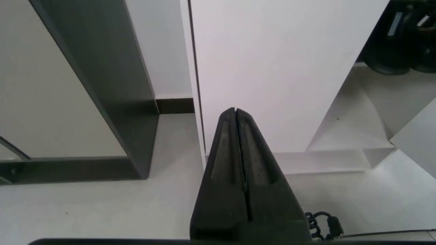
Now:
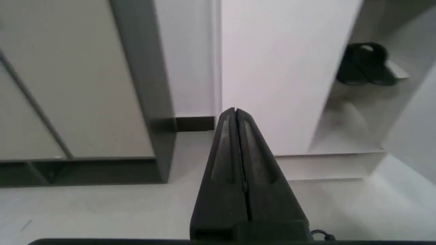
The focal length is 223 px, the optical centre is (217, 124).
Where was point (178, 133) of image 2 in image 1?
[160, 116]
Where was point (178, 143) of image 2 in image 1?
[160, 128]
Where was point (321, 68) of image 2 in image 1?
[336, 56]
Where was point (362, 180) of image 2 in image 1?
[363, 172]
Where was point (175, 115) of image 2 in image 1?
[155, 96]
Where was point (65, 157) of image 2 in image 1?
[19, 158]
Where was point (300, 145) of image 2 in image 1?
[301, 143]
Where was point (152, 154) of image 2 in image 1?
[124, 152]
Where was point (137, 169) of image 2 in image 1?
[112, 164]
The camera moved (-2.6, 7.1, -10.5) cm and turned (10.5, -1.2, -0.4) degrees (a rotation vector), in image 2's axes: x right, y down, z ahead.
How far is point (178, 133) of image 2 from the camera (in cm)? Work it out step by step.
In image 1: (160, 116)
Lens distortion: small
With the camera's turn undone = (160, 116) rotated by (-10.5, 1.2, 0.4) degrees = (164, 157)
Shift in y = 157 - 133 = 24 px
Pixels from centre = 157 - 124 = 33 px
Depth = (focal length * move down - pixels from centre * move ahead) / shift = (223 * 7.1 - 33 * (-10.5)) / 24 = (1583.3 - (-346.5)) / 24 = 1929.8 / 24 = 80.4 cm
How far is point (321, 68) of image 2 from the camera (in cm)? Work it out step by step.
In image 1: (336, 56)
Lens distortion: small
With the camera's turn undone = (336, 56) rotated by (-10.5, 1.2, 0.4) degrees = (338, 99)
Shift in y = 99 - 68 = 31 px
Pixels from centre = 99 - 124 = -25 px
Depth = (focal length * move down - pixels from centre * move ahead) / shift = (223 * 7.1 - (-25) * (-10.5)) / 31 = (1583.3 - 262.5) / 31 = 1320.8 / 31 = 42.6 cm
